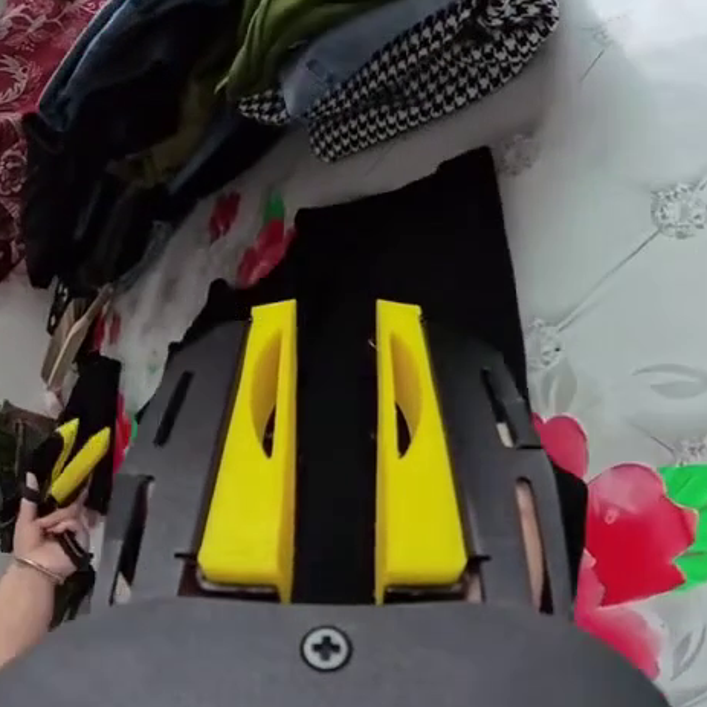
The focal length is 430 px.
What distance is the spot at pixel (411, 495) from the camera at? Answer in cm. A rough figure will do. About 7 cm.
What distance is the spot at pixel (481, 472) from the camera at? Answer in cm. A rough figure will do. About 8 cm.
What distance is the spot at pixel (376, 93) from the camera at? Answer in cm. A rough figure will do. About 28 cm.
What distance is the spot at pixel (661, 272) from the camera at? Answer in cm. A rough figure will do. About 17 cm.
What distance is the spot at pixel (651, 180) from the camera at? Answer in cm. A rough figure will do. About 18 cm.
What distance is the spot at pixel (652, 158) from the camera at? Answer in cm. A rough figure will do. About 18 cm.
